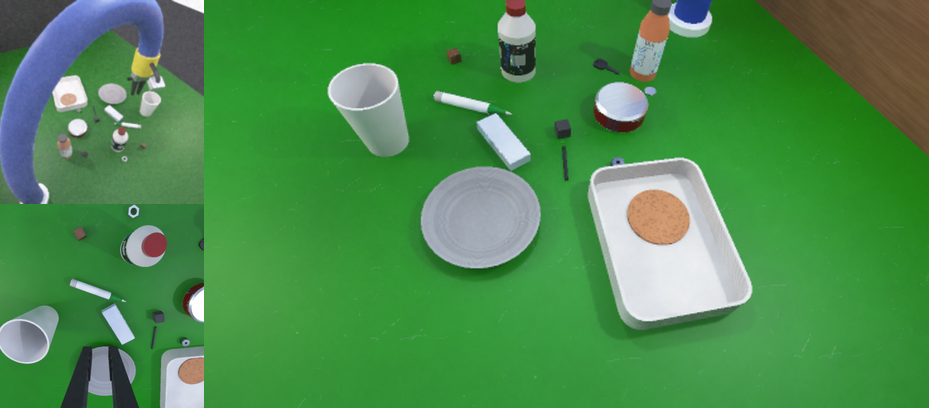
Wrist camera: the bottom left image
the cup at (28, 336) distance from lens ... 322 millimetres
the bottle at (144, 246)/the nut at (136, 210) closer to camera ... The bottle
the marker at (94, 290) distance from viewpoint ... 324 millimetres
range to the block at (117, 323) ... 347 millimetres
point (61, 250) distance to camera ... 313 millimetres
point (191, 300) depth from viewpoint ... 316 millimetres
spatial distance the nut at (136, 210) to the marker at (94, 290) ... 173 millimetres
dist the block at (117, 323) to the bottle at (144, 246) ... 195 millimetres
